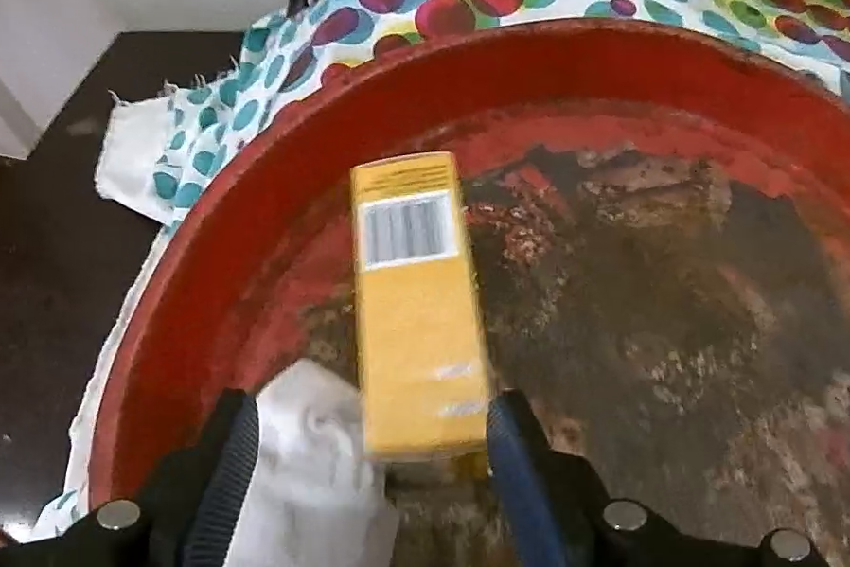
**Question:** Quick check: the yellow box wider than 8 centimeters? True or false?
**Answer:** False

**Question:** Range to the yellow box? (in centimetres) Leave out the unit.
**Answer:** 14.5

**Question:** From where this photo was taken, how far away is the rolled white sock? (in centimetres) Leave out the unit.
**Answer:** 12.2

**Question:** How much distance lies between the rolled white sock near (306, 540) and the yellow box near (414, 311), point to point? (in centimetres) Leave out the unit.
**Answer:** 6.2

